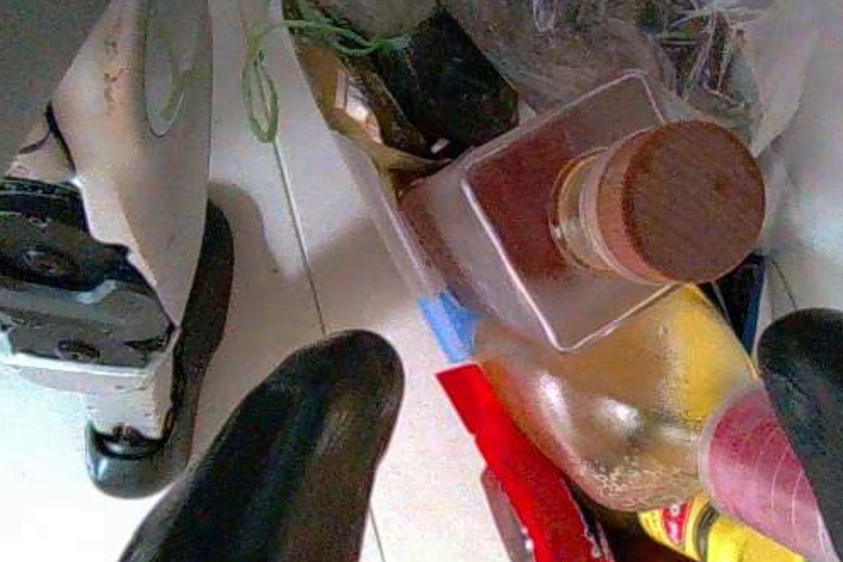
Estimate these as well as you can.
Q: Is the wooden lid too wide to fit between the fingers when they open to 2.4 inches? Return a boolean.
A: False
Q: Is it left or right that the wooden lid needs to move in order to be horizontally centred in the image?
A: Left.
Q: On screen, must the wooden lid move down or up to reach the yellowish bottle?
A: Down.
